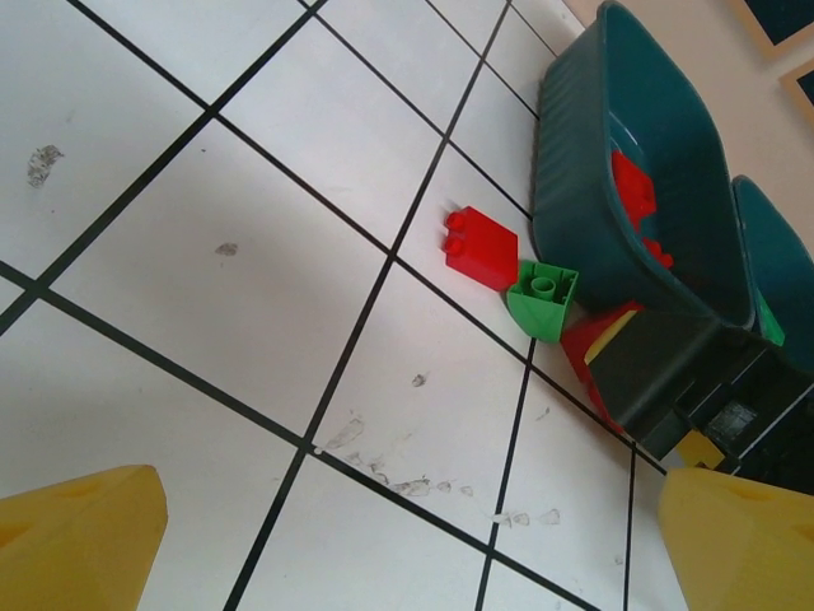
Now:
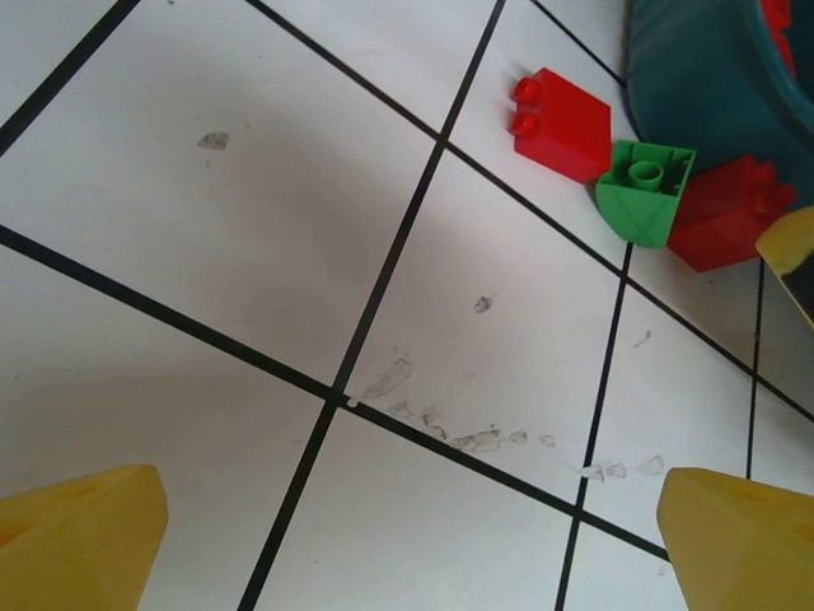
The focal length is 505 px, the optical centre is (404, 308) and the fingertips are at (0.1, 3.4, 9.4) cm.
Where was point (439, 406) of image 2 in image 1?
[383, 458]
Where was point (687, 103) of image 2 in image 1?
[572, 239]
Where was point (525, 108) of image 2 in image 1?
[454, 234]
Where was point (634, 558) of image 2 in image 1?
[536, 593]
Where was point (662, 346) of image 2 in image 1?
[558, 421]
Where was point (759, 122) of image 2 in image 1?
[624, 264]
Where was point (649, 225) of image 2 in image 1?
[547, 326]
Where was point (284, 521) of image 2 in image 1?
[261, 542]
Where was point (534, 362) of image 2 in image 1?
[457, 427]
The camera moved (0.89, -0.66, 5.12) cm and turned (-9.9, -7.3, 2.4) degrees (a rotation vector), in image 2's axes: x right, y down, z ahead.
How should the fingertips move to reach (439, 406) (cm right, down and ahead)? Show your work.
Match in image 1: (383, 458)
Lens distortion: small
Corrected for the turn = (383, 458) rotated by (9.9, 7.3, -2.4) degrees = (452, 366)
Parallax in y = 366 − 406 = -40 px
Pixels from centre = 366 − 308 = 58 px
Depth = (focal length × move down − pixels from centre × move ahead) ÷ parallax = (505 × (-0.66) − 58 × 5.12) ÷ (-40) = (-333.3 − 296.96) ÷ (-40) = -630.26 ÷ (-40) = 15.8 cm
Right of the camera = (x − centre x) × depth ÷ focal length = (439 − 404) × 15.8 ÷ 505 = 1.1 cm
Down from the camera = (y − centre y) × depth ÷ focal length = (406 − 308) × 15.8 ÷ 505 = 3.1 cm
Offset = (right, down, depth) − fingertips = (1.1, 3.1, 15.8) − (0.1, 3.4, 9.4) = (1.0, -0.3, 6.4) cm
Between the fingers? no
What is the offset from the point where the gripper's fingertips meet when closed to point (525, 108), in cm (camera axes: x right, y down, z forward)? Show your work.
Match in image 1: (454, 234)
Lens distortion: small
Corrected for the turn = (454, 234) rotated by (9.9, 7.3, -2.4) degrees = (519, 135)
Parallax in y = 135 − 108 = 27 px
Pixels from centre = 135 − 308 = -173 px
Depth = (focal length × move down − pixels from centre × move ahead) ÷ parallax = (505 × (-0.66) − (-173) × 5.12) ÷ 27 = (-333.3 − (-885.76)) ÷ 27 = 552.46 ÷ 27 = 20.5 cm
Right of the camera = (x − centre x) × depth ÷ focal length = (525 − 404) × 20.5 ÷ 505 = 4.9 cm
Down from the camera = (y − centre y) × depth ÷ focal length = (108 − 308) × 20.5 ÷ 505 = -8.1 cm
Offset = (right, down, depth) − fingertips = (4.9, -8.1, 20.5) − (0.1, 3.4, 9.4) = (4.8, -11.5, 11.1) cm
Between the fingers? no
